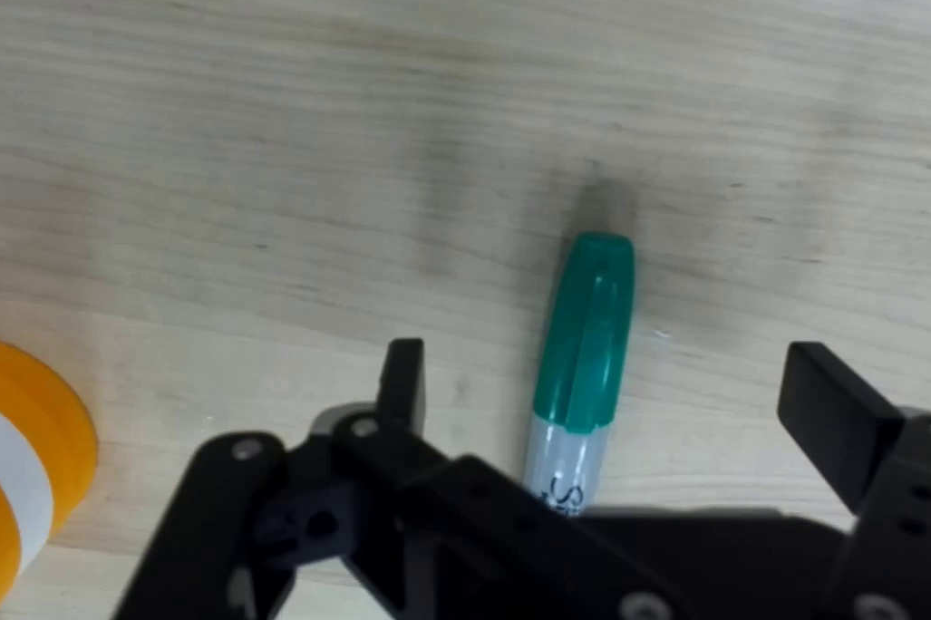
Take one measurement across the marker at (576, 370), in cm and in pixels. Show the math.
Real span ≈ 2.1 cm
Edges: (538, 363), (621, 379)
Apparent span = sqrt((621 - 538)^2 + (379 - 363)^2) = 85 px
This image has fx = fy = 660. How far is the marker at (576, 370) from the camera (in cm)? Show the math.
Depth = focal length * real span / apparent span = 660 * 2.1 / 85 = 16.3 cm
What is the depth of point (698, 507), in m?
0.20
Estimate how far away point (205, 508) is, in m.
0.09
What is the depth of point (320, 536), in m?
0.11
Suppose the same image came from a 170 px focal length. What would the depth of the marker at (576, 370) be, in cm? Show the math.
Depth = focal length * real span / apparent span = 170 * 2.1 / 85 = 4.2 cm
